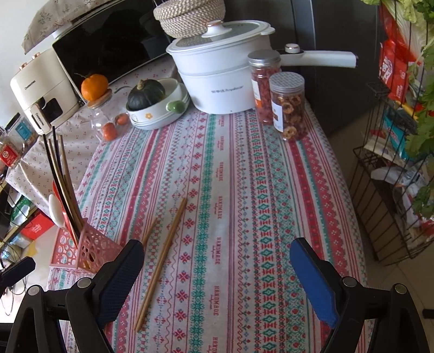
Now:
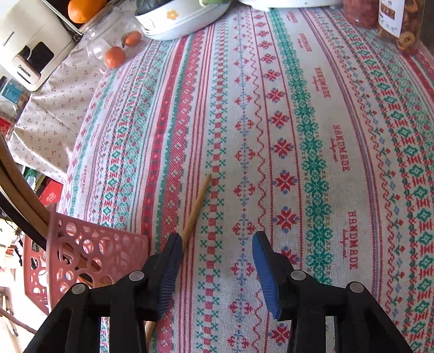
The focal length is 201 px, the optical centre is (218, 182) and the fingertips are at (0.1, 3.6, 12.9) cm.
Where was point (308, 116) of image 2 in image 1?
[207, 191]
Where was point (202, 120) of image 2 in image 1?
[156, 191]
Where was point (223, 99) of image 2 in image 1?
[169, 180]
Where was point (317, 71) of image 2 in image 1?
[221, 164]
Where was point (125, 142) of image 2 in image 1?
[114, 197]
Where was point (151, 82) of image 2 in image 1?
[132, 161]
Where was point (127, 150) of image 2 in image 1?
[115, 202]
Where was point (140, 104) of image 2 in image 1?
[125, 175]
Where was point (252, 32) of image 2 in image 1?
[194, 134]
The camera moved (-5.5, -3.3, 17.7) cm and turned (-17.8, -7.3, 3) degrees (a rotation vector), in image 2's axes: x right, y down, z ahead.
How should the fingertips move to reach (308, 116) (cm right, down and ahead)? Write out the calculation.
In image 1: (207, 191)
Lens distortion: too large to triangulate
Depth by eye ≈ 15.5 cm
Right of the camera ≈ 7.8 cm
Down from the camera ≈ -5.7 cm
From the fingertips = (right, down, depth) - fingertips = (7.8, -5.7, 15.5) - (0.1, 3.6, 12.9) = (7.7, -9.3, 2.6) cm
If I closed now, would that point be between the fingertips? no
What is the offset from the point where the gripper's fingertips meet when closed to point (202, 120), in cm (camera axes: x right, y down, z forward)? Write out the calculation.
In image 1: (156, 191)
Lens distortion: too large to triangulate
Depth by eye ≈ 19.6 cm
Right of the camera ≈ -1.6 cm
Down from the camera ≈ -6.3 cm
From the fingertips = (right, down, depth) - fingertips = (-1.6, -6.3, 19.6) - (0.1, 3.6, 12.9) = (-1.7, -9.9, 6.7) cm
If I closed now, would that point be between the fingertips? no
